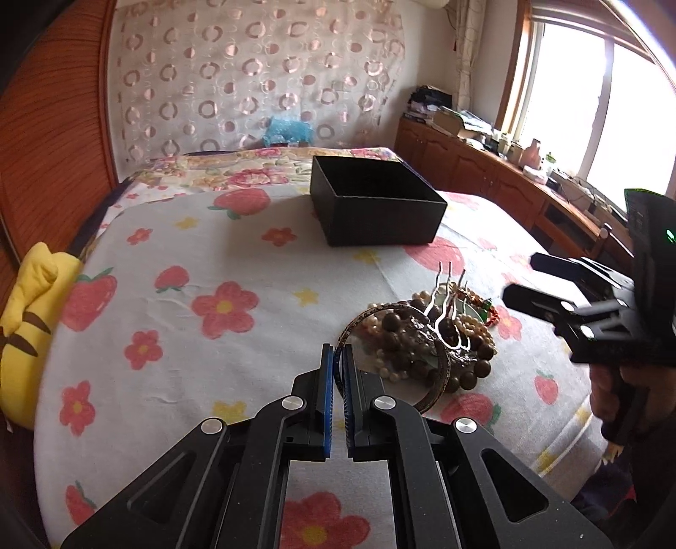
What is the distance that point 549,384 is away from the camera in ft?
0.556

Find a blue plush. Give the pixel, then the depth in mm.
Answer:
(287,129), 1717 mm

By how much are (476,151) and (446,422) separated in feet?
5.558

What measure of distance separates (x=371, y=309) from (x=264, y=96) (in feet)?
6.670

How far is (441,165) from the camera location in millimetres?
1635

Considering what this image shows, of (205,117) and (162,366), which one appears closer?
(162,366)

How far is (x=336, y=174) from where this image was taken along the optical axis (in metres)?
0.323

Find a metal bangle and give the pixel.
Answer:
[442, 380]

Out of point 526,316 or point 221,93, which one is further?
point 221,93

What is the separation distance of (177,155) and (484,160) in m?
2.182

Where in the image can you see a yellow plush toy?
(25, 321)

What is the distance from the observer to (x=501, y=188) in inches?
47.38

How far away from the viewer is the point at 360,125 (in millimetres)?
1857

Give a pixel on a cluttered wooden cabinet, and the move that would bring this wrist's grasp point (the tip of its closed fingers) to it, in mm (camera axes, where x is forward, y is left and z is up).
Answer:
[507,178], offset (1012, -955, 651)

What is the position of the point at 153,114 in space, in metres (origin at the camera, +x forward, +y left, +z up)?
(1.238, 1.371, 1.285)

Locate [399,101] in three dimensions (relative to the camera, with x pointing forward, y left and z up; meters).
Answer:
(1.786, -0.535, 1.602)

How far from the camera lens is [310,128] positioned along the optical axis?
1777 millimetres

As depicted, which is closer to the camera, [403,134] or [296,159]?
[296,159]

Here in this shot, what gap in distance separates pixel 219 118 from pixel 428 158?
1624mm

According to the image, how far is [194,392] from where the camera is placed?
13.8 cm

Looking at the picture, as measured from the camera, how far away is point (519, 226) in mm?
398
